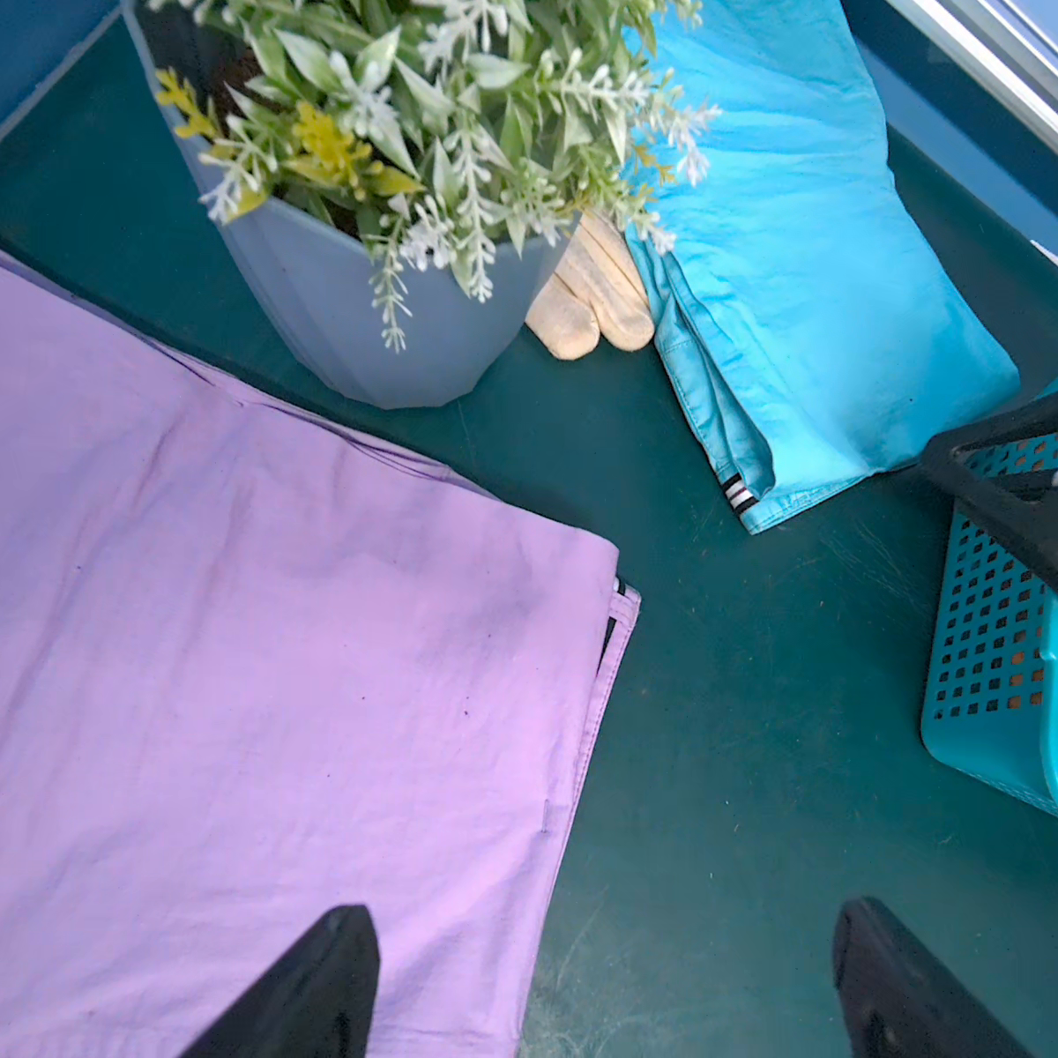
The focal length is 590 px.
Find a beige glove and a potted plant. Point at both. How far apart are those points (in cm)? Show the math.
Beige glove: at (594, 299), depth ~ 31.1 cm
Potted plant: at (394, 134), depth ~ 12.2 cm
Gap in the image plane ~ 5.4 cm
Depth gap = 31.1 - 12.2 = 18.9 cm
Straight-line distance = sqrt(gap in the image plane**2 + depth gap**2) = sqrt(5.4**2 + 18.9**2) = 19.7 cm
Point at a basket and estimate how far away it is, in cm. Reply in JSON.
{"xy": [1005, 637], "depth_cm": 28.4}
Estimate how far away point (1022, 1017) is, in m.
0.323
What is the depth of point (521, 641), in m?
0.253
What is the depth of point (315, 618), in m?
0.231
